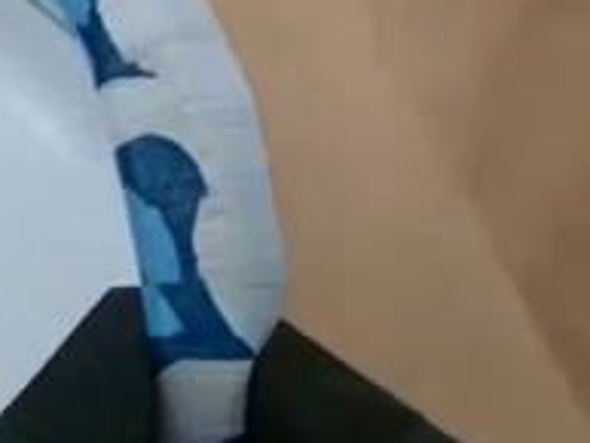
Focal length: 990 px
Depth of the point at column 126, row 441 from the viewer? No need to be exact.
Around 3in.
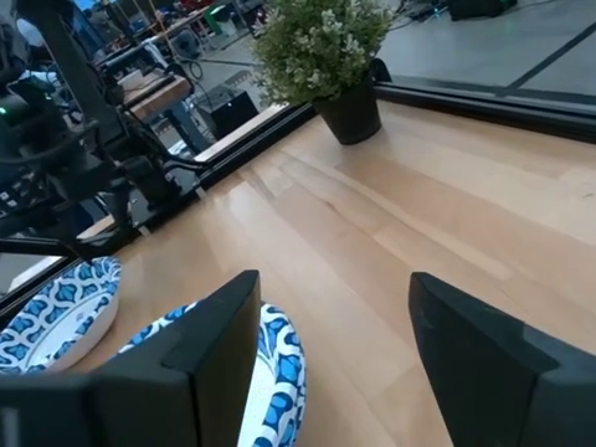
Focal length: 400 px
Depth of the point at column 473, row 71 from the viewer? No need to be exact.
Around 102in.
